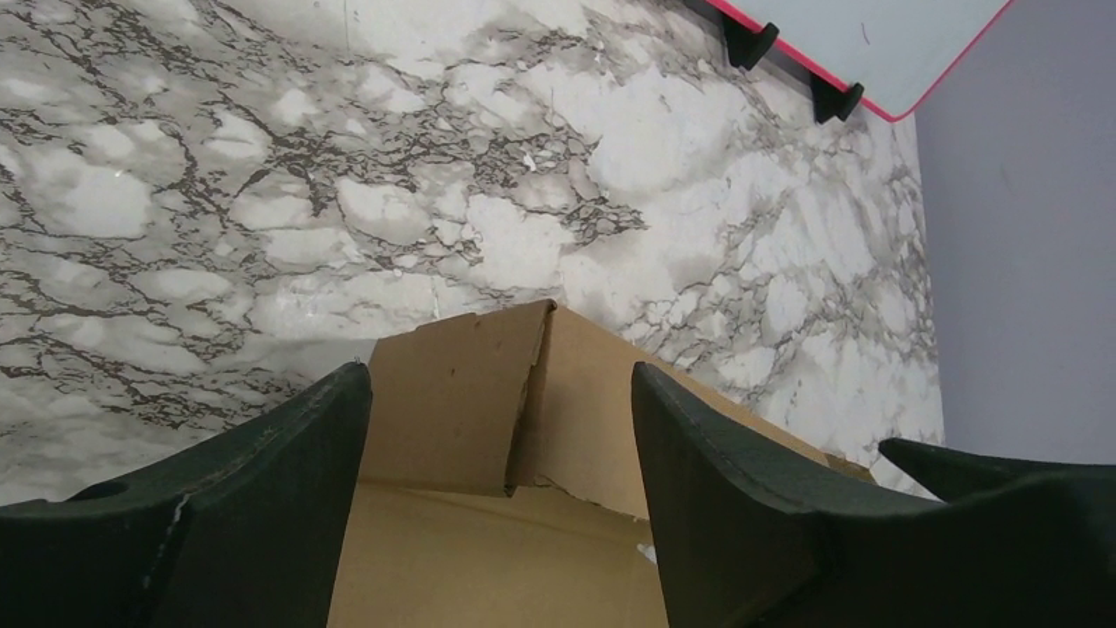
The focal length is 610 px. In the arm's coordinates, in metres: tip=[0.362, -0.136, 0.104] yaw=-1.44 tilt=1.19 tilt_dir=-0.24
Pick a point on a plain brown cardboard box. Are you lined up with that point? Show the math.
Plain brown cardboard box: at (499, 418)
Where the gripper would land if it went straight down: (338, 384)
Offset right in the image ≈ 0.007 m
Offset up in the image ≈ -0.011 m
Image right, in the arm's axes = (cos(yaw), sin(yaw)) = (cos(-1.44), sin(-1.44)) = (0.130, -0.991)
Image up, in the arm's axes = (-sin(yaw), cos(yaw)) = (0.991, 0.130)
Move = offset right × image right + offset up × image up = 0.007 × (0.130, -0.991) + (-0.011) × (0.991, 0.130) = (-0.010, -0.008) m
Target = tip + move = (0.362, -0.136) + (-0.010, -0.008) = (0.352, -0.144) m
Length of the move = √((-0.010)² + (-0.008)²) = 0.013 m
Lined up (within 0.02 m)? 0.013 < 0.02, so yes
